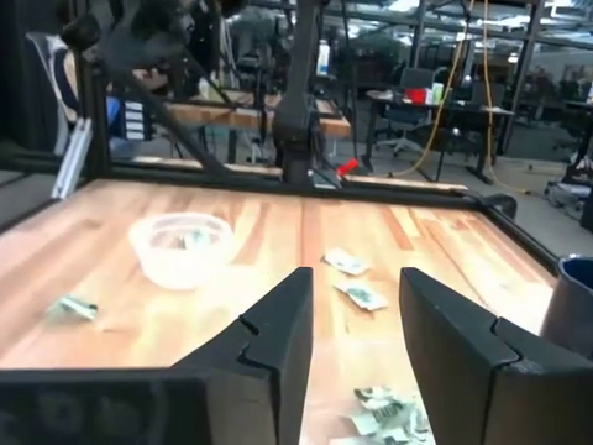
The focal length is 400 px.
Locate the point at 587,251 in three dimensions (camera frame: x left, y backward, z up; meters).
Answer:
(-2.040, -2.653, -0.204)

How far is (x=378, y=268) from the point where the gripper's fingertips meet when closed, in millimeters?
415

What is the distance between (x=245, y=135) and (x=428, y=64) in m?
2.967

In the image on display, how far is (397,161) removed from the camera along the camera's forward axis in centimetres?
384.7

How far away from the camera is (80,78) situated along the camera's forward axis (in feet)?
2.278

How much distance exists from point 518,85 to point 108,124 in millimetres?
4257

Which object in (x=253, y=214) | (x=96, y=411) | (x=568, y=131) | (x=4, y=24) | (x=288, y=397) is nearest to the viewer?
(x=96, y=411)

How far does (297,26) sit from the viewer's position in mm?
660

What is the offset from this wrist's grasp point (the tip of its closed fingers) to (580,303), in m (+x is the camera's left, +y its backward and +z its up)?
(-0.224, -0.216, -0.051)

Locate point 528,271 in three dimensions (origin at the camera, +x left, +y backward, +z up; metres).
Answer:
(-0.327, -0.542, -0.069)

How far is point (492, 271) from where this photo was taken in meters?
0.532

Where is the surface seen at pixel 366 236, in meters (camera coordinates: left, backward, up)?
(-0.106, -0.603, -0.021)

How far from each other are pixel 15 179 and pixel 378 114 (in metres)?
3.273

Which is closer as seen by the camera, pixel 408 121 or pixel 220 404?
pixel 220 404

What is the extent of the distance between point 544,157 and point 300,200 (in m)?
4.593

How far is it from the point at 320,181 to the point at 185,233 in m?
0.339

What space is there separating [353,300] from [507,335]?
0.375m

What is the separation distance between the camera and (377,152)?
4.103 metres

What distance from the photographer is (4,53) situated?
3324mm

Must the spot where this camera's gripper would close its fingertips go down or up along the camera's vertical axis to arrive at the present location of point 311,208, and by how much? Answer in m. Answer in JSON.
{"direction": "up", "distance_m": 0.043}

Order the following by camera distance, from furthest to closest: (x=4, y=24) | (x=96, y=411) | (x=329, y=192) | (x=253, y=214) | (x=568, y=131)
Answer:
(x=568, y=131), (x=4, y=24), (x=329, y=192), (x=253, y=214), (x=96, y=411)

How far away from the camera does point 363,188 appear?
78.6 centimetres

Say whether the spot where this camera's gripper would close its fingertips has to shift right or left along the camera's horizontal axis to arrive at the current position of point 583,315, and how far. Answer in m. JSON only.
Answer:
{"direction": "right", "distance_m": 0.226}

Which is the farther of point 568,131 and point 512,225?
point 568,131

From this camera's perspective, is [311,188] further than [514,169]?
No

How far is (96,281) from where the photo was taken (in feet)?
1.448

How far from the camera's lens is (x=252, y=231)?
1.946 ft
